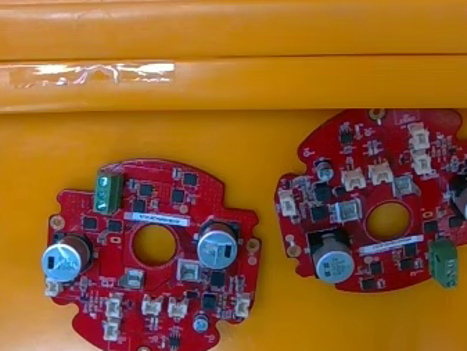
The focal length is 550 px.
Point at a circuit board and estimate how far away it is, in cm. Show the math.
Pixel: (115, 301)
Endpoints: (47, 247), (256, 273)
Apparent size = √((256 - 47)² + (273 - 247)²) = 211 px
Actual size ≈ 8.7 cm
Depth = focal length · actual size / apparent size = 550 · 8.7 / 211 = 22.7 cm
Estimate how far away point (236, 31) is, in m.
0.153
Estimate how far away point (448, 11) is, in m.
0.150
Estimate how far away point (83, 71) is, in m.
0.156
